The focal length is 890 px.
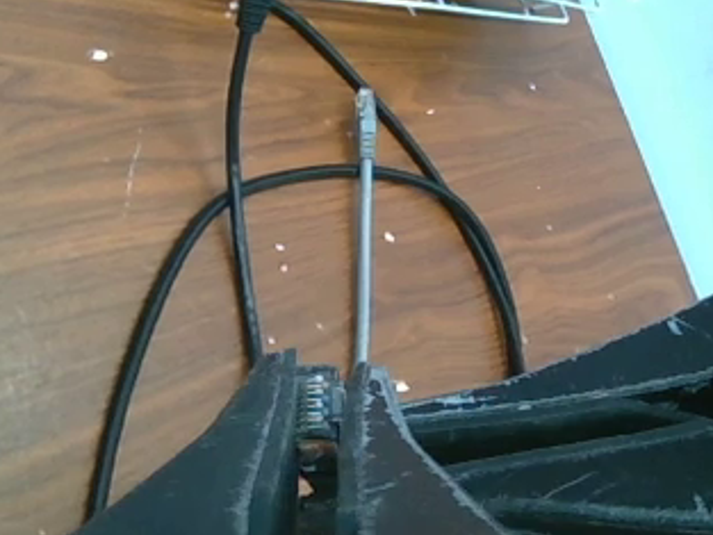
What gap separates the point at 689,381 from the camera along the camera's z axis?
0.153 m

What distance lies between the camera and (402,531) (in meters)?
0.077

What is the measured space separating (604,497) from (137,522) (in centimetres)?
8.9

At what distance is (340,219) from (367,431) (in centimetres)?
35.8

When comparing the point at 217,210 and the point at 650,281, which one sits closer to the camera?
the point at 217,210

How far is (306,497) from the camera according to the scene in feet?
0.548

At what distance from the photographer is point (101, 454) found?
1.088 ft

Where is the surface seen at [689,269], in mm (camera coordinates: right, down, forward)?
(310, 2, 822)

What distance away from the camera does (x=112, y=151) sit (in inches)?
14.86

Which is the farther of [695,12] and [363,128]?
[695,12]

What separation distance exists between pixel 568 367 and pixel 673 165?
0.708 m

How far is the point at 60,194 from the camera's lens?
353mm

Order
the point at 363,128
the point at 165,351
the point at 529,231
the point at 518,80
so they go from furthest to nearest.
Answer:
the point at 518,80
the point at 529,231
the point at 363,128
the point at 165,351

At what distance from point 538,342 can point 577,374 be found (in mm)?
406

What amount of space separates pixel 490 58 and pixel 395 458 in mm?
569

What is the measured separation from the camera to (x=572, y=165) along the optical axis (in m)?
0.673

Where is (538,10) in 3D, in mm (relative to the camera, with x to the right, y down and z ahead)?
(148, -210, 712)

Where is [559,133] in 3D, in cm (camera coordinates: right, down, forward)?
(15.5, -10.3, 67.3)

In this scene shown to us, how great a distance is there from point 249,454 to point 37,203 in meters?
0.271

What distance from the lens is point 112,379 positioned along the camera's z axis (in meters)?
0.345

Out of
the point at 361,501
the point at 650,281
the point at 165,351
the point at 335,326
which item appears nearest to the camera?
the point at 361,501

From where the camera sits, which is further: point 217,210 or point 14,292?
point 217,210

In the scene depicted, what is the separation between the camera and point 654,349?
16.0cm
